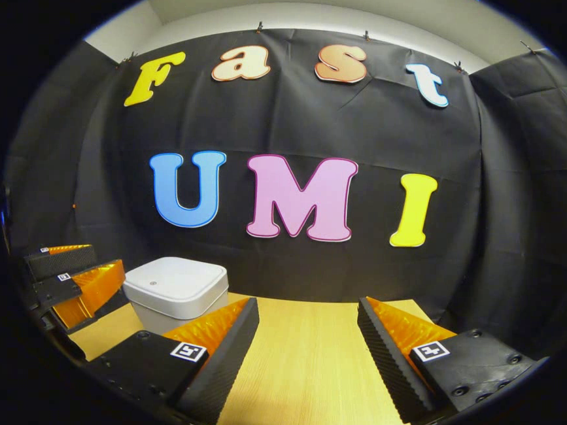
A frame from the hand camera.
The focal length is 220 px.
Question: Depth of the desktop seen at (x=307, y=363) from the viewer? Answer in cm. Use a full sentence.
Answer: Measured from the camera, the desktop seen at (x=307, y=363) is 41.3 cm away.

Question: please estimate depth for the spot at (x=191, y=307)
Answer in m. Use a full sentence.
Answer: From where the picture was taken, the spot at (x=191, y=307) is about 0.321 m away.

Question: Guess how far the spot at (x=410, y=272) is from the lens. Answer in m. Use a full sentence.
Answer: From where the picture was taken, the spot at (x=410, y=272) is about 0.715 m away.

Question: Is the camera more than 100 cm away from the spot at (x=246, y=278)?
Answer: nope

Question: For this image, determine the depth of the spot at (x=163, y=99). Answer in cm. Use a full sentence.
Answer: Along the camera's viewing axis, the spot at (x=163, y=99) is 60.3 cm out.

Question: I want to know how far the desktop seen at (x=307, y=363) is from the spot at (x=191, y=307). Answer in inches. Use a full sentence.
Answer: The distance separating the desktop seen at (x=307, y=363) and the spot at (x=191, y=307) is roughly 14.0 in.

